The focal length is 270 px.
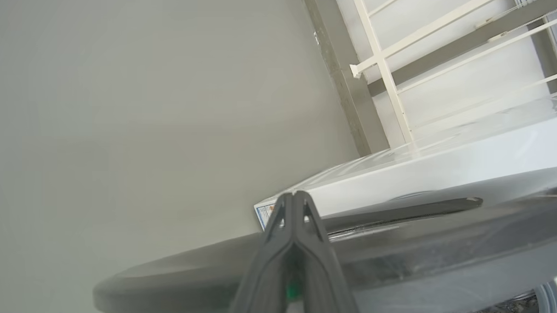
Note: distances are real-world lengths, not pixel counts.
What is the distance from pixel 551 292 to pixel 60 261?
0.77m

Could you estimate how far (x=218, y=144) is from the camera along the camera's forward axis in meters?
0.71

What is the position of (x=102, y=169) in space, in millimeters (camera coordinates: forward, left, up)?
(529, 331, -24)

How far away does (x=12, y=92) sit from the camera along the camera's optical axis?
46.2 cm

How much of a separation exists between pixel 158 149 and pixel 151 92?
0.435 ft

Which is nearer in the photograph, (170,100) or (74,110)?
(74,110)

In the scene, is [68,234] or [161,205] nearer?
[68,234]

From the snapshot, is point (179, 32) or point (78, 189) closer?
point (78, 189)

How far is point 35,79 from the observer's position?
0.49 metres

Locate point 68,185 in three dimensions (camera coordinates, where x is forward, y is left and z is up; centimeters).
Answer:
(48.7, 36.5, -5.0)

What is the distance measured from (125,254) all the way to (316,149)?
0.65 meters

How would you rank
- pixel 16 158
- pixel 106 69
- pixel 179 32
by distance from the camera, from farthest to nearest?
pixel 179 32 → pixel 106 69 → pixel 16 158

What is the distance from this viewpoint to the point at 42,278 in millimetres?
435

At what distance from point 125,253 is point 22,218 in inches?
6.51

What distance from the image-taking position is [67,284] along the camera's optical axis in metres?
0.45

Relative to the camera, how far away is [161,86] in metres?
0.64

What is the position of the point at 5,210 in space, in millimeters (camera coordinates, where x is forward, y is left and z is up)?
(426, 418, -82)

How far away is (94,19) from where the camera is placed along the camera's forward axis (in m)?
0.57

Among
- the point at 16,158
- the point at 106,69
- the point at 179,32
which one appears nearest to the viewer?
the point at 16,158

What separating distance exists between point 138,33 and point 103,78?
0.14 m

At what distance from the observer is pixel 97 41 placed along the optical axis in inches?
22.32

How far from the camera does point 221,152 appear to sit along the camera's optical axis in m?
0.71

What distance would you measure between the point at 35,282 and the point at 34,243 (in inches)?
2.29
